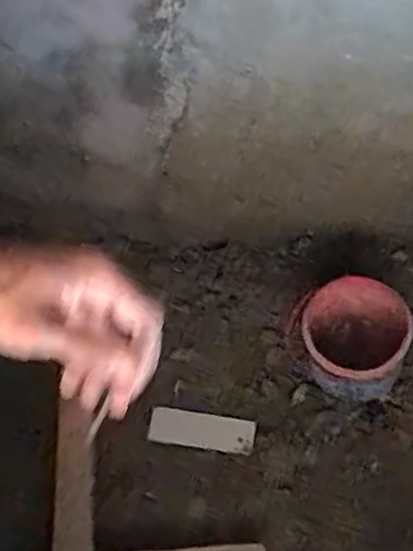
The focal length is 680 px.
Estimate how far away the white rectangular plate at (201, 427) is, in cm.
126.9
